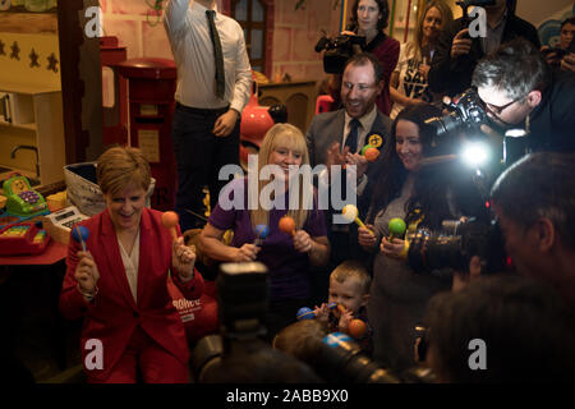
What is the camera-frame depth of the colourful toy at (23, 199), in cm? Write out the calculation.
Edge pixels: (5, 204), (47, 205)
True span across the view ≈ 20.9 cm
Span in pixels = √((47 - 5)² + (205 - 204)²) = 42 px
Focal length ≈ 520 px
Distance from the camera = focal length × true span / span in pixels = 520 × 20.9 / 42 = 258.8 cm
